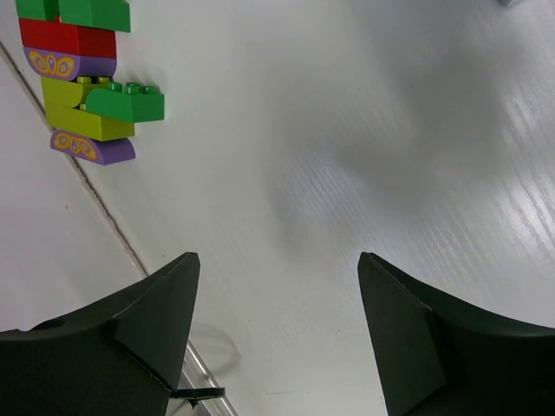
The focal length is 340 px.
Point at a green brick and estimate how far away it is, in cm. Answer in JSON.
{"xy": [108, 15], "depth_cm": 23.0}
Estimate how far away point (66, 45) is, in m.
0.238
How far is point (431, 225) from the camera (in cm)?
19.9
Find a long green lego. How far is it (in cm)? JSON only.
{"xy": [133, 103], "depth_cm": 23.2}
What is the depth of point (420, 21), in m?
0.170
